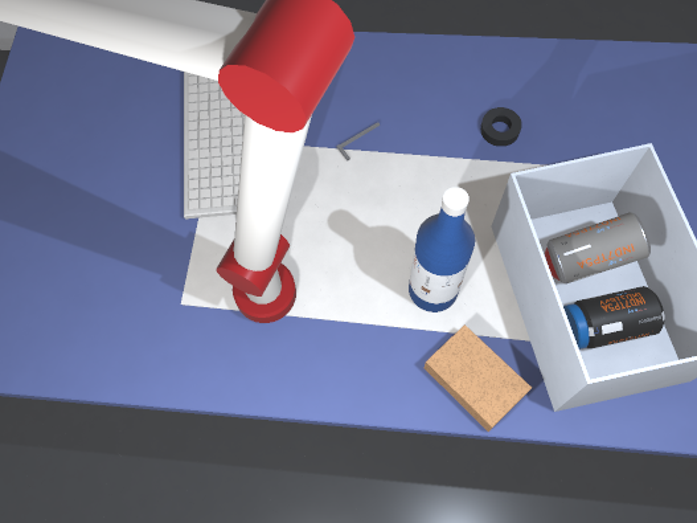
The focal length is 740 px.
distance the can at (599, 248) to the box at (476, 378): 24 centimetres
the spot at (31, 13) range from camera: 63 centimetres
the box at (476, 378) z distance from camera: 106 centimetres
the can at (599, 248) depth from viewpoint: 102 centimetres
